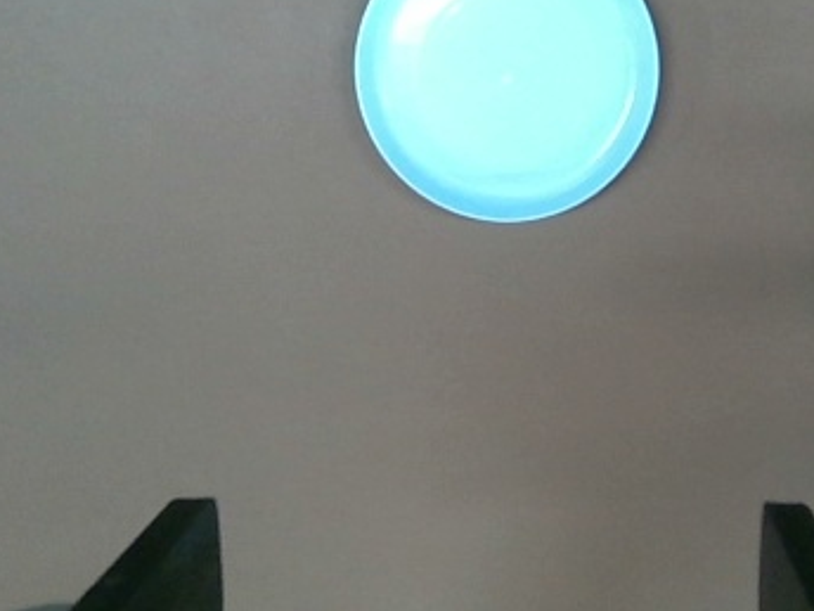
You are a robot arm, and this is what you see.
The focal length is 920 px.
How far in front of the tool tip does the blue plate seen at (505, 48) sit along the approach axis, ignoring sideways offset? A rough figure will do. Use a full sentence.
Counting only the direction the gripper points, the blue plate is ahead of the jaw tips by 41 centimeters.
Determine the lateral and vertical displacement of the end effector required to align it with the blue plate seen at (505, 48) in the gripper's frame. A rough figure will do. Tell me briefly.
Shift 2 centimeters left and 12 centimeters up.
